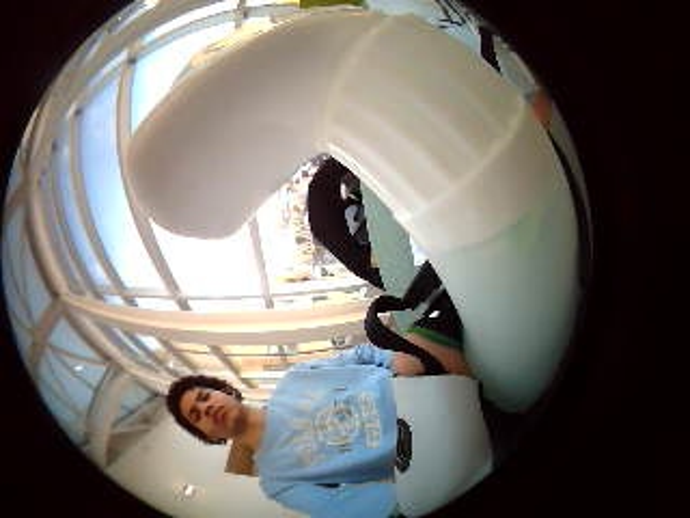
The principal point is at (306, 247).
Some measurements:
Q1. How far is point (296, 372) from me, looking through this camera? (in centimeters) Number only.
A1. 50.4

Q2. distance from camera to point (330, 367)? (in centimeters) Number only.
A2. 47.4

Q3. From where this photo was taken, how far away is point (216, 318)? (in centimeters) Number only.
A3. 152.1

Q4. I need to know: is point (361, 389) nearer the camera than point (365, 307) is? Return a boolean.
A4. True

